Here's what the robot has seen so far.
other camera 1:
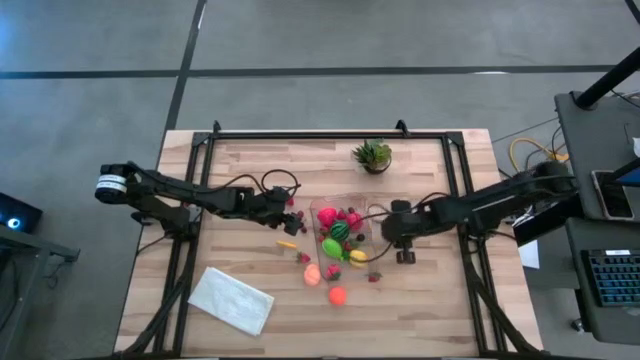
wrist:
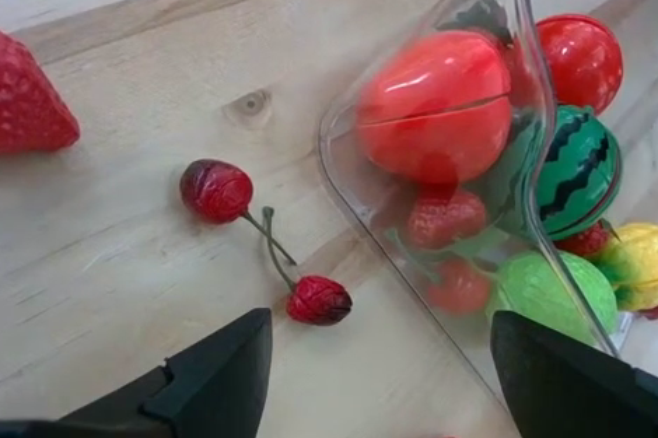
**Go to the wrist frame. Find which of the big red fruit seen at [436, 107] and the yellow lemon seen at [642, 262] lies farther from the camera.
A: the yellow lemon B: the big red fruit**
A

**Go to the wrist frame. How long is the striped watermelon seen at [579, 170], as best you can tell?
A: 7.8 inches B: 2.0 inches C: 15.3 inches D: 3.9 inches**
B

